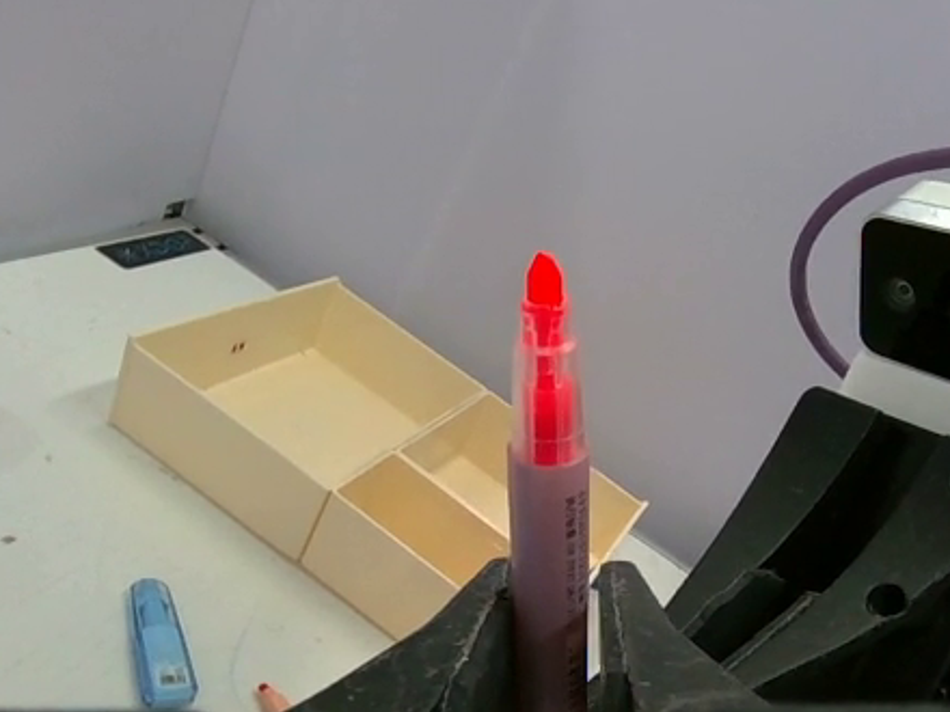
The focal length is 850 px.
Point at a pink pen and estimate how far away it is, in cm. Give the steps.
Position in the image: (551, 469)
Edge pixels: (510, 549), (586, 549)
Apparent span = 586 - 510 = 76 px
Actual span: about 1.0 cm
Distance from the camera = focal length * actual span / apparent span = 850 * 1.0 / 76 = 11.2 cm
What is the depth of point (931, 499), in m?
0.183
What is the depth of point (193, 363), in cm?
61.2
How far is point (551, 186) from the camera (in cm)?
75.7
